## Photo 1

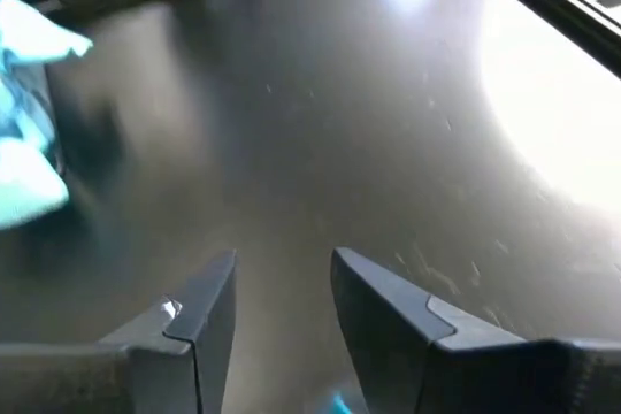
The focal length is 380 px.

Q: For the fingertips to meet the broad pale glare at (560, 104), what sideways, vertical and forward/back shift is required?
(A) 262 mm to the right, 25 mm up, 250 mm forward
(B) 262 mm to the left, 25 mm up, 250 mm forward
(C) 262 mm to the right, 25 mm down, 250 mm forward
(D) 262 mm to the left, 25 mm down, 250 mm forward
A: A
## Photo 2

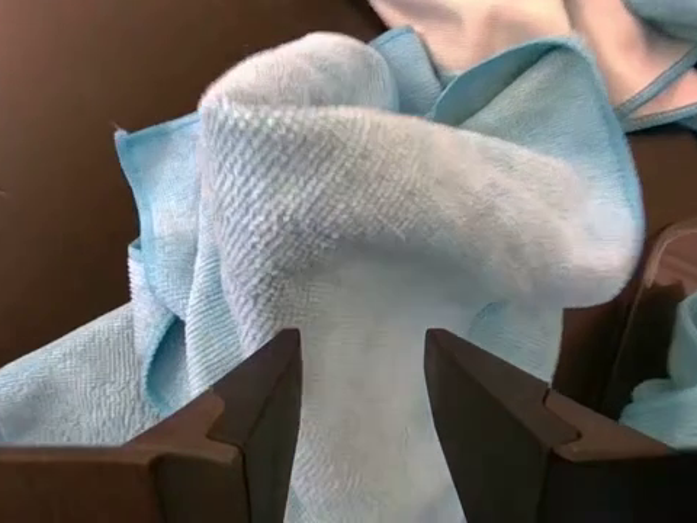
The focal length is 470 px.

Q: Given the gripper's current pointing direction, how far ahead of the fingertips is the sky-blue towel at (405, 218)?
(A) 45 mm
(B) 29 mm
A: B
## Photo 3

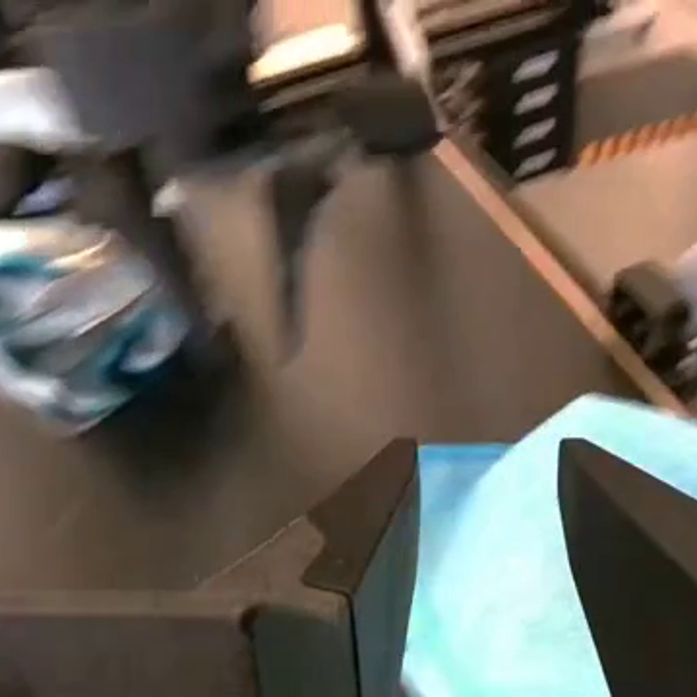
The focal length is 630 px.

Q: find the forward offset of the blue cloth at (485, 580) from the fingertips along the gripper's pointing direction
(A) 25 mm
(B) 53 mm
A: B
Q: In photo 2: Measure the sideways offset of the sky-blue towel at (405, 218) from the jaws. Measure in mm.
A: 13 mm to the right
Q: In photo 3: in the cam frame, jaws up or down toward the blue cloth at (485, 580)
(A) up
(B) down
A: B
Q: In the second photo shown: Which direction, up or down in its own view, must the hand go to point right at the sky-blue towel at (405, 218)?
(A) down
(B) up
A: B
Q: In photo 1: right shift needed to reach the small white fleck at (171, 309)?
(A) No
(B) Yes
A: A
